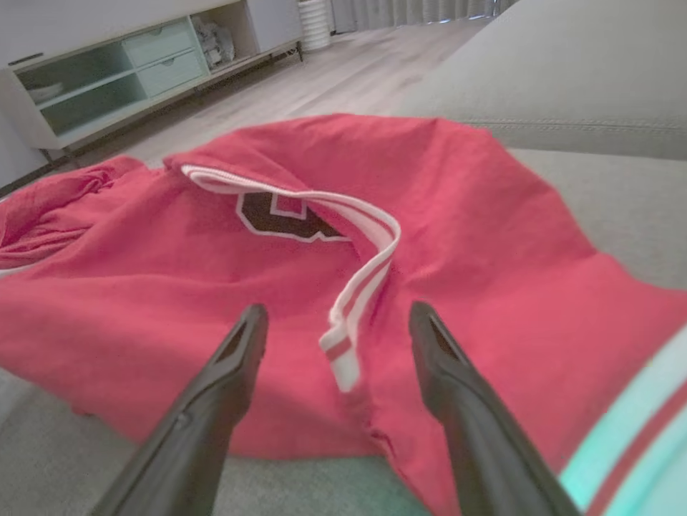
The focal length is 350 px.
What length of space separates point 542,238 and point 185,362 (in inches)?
6.00

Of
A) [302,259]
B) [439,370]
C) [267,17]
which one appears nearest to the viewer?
[439,370]

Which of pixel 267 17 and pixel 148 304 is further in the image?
pixel 267 17

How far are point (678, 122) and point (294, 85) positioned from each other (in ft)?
7.549

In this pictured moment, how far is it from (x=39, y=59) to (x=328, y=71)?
1593 millimetres

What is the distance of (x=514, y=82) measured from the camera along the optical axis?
1.552 feet

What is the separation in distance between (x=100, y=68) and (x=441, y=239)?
242.0cm

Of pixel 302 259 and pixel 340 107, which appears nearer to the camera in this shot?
pixel 302 259

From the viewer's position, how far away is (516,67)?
50.5 cm

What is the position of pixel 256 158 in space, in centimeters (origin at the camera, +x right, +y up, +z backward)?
(-4.1, 4.6, -16.8)

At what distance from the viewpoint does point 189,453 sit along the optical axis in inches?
2.41

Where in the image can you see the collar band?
[368,287]

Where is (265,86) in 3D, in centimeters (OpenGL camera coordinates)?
(-53.7, 116.6, -247.7)

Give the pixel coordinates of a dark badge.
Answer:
(283, 214)

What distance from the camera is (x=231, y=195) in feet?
0.546

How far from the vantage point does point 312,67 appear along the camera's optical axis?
105.42 inches

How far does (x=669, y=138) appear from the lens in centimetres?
36.4

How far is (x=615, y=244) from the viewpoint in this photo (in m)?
0.171

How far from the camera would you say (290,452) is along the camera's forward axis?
11.9 cm
